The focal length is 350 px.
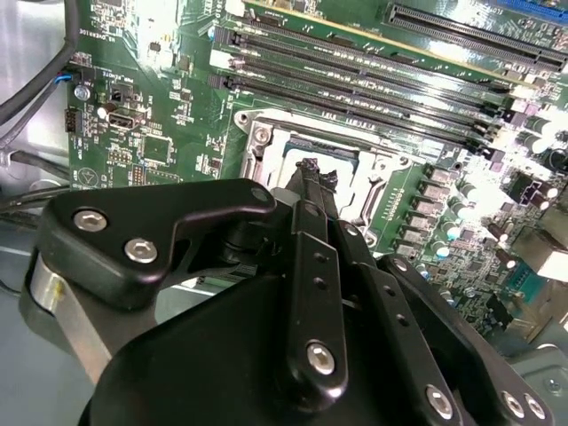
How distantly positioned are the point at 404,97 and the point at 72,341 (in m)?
0.18

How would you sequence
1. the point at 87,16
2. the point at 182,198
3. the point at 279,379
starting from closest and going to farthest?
the point at 279,379 → the point at 182,198 → the point at 87,16

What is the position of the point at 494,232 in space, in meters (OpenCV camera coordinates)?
(0.130, 0.013, 0.214)

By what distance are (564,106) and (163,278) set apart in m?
0.22

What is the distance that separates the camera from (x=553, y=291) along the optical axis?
0.21 meters

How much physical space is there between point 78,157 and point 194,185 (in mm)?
145

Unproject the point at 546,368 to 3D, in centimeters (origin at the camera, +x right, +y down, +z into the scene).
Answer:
(14.9, 8.9, 19.6)

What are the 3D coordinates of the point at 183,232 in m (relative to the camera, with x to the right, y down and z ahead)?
(-0.025, 0.005, 0.087)

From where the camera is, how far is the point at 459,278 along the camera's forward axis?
0.24m

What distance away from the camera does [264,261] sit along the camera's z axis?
0.11 m

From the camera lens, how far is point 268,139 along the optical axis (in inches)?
7.54

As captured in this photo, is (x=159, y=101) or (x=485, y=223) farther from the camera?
(x=485, y=223)

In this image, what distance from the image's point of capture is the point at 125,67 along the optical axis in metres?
0.18

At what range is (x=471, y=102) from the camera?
0.18 m

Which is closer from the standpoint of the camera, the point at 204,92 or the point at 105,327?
the point at 105,327

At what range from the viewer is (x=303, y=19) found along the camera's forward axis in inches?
6.51

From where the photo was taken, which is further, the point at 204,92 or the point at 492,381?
the point at 204,92

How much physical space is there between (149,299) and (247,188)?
0.05m

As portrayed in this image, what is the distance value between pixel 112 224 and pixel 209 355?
0.114 feet

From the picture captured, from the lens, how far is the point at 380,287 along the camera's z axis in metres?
0.09

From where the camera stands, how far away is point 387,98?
0.604ft

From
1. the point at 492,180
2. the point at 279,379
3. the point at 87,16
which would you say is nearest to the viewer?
the point at 279,379

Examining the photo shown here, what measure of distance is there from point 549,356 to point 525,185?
100 millimetres
